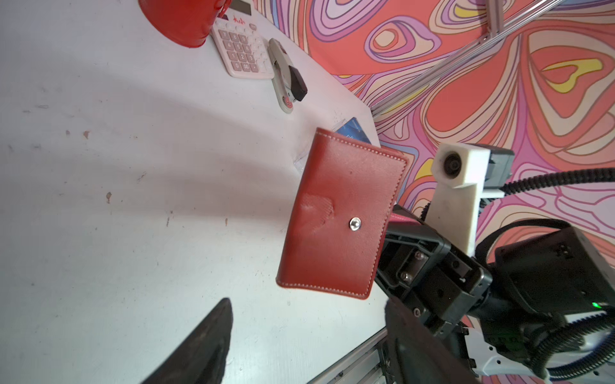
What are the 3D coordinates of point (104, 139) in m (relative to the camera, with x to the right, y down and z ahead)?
(-0.215, -0.049, 0.225)

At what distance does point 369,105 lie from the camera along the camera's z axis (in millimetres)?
942

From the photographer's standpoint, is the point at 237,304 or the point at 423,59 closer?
the point at 237,304

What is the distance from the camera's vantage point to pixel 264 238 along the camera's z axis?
32.5 centimetres

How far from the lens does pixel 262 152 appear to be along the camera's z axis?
38.2 cm

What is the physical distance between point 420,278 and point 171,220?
261mm

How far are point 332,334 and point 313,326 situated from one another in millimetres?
51

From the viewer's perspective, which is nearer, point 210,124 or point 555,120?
point 210,124

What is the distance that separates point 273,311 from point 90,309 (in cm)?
19.3

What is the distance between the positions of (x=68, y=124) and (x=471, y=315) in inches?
17.22

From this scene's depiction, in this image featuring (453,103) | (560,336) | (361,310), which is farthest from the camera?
(453,103)

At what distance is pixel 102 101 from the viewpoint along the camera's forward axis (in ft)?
0.765

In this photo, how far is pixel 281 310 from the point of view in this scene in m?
0.312

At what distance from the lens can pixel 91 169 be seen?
21.0cm

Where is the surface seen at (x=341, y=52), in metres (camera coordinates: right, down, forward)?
(0.105, -0.416, 0.696)

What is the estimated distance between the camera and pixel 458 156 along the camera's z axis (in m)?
0.170

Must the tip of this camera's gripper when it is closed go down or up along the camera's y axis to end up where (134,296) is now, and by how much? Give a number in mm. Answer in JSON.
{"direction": "down", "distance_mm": 45}

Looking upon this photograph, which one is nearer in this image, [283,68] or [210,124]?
[210,124]

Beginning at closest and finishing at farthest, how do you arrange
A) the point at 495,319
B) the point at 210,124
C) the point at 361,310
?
the point at 495,319
the point at 210,124
the point at 361,310

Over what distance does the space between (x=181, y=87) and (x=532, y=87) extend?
0.917 meters

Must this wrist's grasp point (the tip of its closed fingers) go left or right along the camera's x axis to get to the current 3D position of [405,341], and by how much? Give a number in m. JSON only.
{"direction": "right", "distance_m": 0.035}

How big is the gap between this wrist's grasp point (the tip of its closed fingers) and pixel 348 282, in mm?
64

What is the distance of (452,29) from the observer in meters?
0.691

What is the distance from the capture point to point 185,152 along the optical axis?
0.922 ft

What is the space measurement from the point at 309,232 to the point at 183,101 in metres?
0.277

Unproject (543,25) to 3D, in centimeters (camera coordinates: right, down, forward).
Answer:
(69.9, -45.7, 64.1)

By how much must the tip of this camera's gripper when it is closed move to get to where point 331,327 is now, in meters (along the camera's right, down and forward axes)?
(0.039, 0.175, 0.281)
